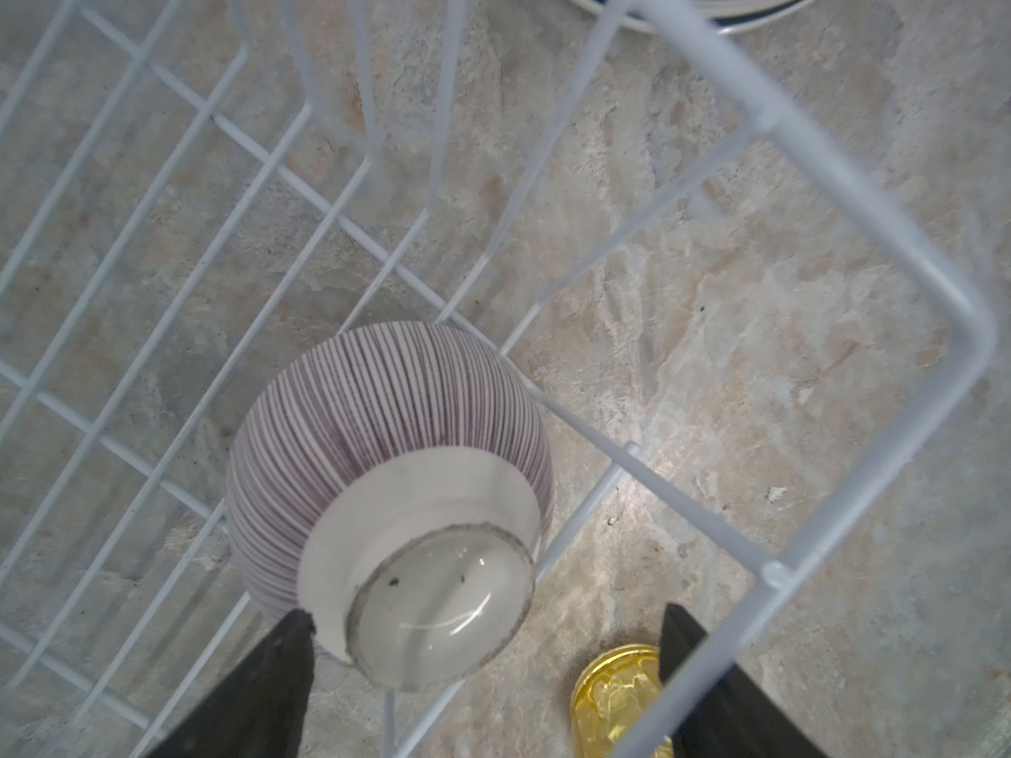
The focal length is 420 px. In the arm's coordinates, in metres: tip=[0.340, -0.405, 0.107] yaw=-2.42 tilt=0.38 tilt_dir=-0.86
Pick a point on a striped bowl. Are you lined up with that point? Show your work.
Striped bowl: at (386, 452)
Where the gripper would land: (472, 599)
Offset right in the image ~ -0.021 m
Offset up in the image ~ 0.035 m
Image right, in the arm's axes = (cos(yaw), sin(yaw)) = (cos(-2.42), sin(-2.42)) = (-0.751, -0.661)
Image up, in the arm's axes = (-sin(yaw), cos(yaw)) = (0.661, -0.751)
Move = offset right * image right + offset up * image up = -0.021 * (-0.751, -0.661) + 0.035 * (0.661, -0.751) = (0.039, -0.012) m
Target = tip + move = (0.340, -0.405) + (0.039, -0.012) = (0.379, -0.417) m
Distance to move = sqrt(0.039**2 + (-0.012)**2) = 0.041 m
Lined up (within 0.02 m)? 0.041 >= 0.02, so no
